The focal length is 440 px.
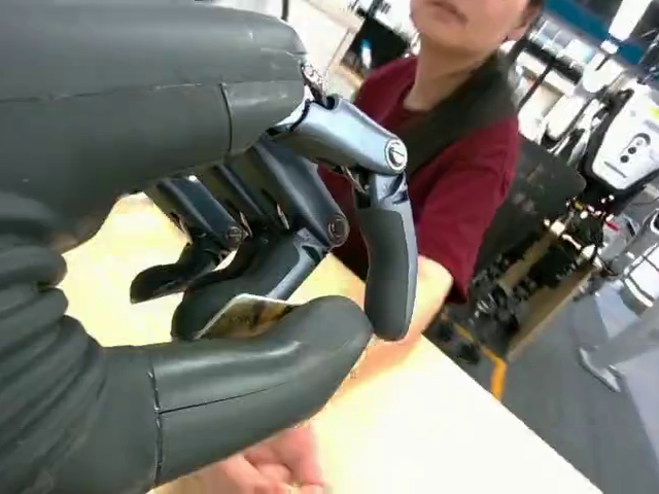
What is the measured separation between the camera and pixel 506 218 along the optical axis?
2.706ft

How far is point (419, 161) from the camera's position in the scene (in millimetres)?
630

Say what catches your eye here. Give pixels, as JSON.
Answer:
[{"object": "card", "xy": [244, 313]}]

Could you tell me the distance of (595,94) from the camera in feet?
5.510

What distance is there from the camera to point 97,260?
375 millimetres
